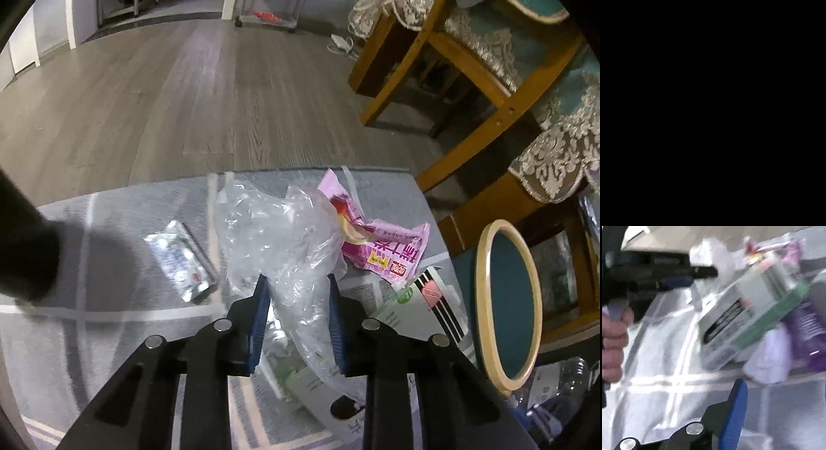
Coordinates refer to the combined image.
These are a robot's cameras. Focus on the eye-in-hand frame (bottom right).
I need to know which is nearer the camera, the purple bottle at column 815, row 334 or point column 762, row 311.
the purple bottle at column 815, row 334
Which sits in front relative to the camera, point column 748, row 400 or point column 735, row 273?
point column 748, row 400
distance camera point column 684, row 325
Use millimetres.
351 mm
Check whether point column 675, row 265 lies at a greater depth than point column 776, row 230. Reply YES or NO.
NO
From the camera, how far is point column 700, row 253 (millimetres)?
296 mm
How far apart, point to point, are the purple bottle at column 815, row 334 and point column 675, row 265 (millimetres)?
142 mm
